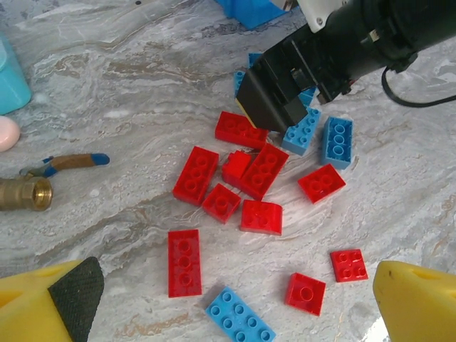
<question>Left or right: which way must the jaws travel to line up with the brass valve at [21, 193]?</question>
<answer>Left.</answer>
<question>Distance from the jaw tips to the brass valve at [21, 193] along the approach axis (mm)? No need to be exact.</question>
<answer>181 mm.</answer>
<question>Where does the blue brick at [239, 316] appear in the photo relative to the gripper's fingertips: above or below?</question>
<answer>Below.</answer>
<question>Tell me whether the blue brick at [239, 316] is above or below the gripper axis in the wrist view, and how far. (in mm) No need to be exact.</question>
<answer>Down: 168 mm.</answer>
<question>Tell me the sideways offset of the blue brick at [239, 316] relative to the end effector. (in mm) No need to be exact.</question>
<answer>Right: 5 mm.</answer>
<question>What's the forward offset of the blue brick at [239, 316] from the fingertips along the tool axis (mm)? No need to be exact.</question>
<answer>111 mm.</answer>
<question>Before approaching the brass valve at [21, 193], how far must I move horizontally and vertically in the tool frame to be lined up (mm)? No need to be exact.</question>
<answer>Left: 224 mm, then down: 75 mm.</answer>
